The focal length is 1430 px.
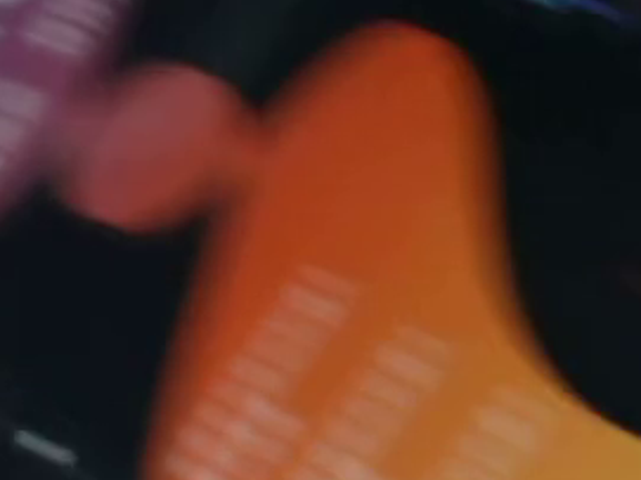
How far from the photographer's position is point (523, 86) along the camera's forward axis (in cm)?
18.9

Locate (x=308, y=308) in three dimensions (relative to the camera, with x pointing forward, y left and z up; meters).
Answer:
(0.191, 0.002, -0.009)

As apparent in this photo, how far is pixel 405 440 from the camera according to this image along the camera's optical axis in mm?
184

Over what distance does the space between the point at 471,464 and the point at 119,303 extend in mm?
54

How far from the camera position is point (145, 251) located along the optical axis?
0.650ft

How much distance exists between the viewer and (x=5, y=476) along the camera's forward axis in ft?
0.65

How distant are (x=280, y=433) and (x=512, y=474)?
0.03 m

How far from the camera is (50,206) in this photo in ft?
0.67

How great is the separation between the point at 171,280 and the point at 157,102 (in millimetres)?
25

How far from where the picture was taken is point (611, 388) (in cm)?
17.9

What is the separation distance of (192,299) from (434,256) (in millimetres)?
33

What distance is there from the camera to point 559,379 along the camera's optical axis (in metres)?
0.18

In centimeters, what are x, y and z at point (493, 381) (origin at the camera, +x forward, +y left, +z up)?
(18.3, -2.2, -1.8)

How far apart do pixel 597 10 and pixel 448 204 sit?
31 mm

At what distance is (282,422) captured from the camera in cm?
18.9

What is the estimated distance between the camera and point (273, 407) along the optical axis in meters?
0.19

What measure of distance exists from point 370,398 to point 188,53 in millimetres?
54

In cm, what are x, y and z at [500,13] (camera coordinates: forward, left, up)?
(19.2, -2.4, 3.0)
